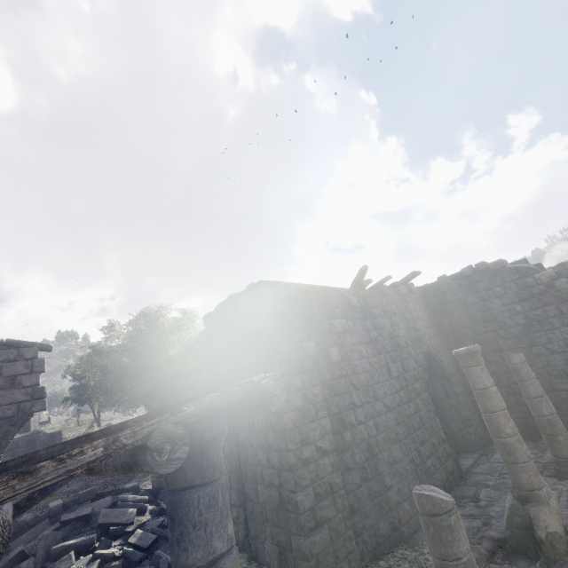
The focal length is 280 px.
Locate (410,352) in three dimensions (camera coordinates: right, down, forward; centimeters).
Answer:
(479, 261, 1076)

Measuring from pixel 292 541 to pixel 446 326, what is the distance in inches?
423

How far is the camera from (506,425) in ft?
20.4

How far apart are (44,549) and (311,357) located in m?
9.48

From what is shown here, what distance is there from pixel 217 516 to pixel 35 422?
47.1 meters

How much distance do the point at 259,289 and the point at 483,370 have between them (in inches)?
219

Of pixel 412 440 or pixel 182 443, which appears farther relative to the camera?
pixel 412 440

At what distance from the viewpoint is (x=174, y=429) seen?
2.01 meters

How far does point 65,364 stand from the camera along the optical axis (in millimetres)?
31938

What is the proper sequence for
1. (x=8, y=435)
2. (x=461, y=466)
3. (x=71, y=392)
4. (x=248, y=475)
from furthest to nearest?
(x=71, y=392), (x=461, y=466), (x=8, y=435), (x=248, y=475)

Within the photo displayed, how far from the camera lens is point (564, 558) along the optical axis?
204 inches

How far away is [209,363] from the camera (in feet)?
31.4

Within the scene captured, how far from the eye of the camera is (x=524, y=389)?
864cm

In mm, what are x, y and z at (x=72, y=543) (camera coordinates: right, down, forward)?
(-6073, 7448, 8148)

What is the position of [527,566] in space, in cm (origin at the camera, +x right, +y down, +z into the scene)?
(456, 530, 532)

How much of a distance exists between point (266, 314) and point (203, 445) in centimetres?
443

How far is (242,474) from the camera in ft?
25.2

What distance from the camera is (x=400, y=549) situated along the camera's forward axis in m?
6.56

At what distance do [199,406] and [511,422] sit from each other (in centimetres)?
729

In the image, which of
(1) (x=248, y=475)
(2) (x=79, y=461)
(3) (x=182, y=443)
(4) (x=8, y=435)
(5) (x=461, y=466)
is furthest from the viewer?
(5) (x=461, y=466)

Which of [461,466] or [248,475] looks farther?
[461,466]

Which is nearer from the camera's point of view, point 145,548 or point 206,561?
point 206,561

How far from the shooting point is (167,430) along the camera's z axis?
1.98 meters
